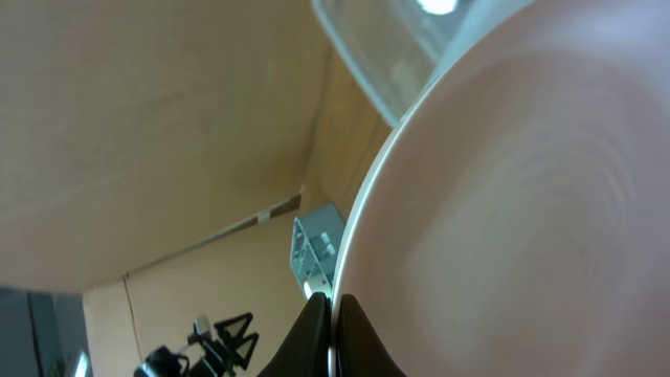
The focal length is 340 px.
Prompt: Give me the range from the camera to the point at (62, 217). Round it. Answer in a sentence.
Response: From where the picture was taken, the point at (62, 217) is about 63 cm away.

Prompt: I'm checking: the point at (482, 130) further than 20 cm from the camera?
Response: Nope

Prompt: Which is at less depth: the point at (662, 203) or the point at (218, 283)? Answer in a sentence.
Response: For the point at (662, 203) versus the point at (218, 283), closer to the camera is the point at (662, 203).

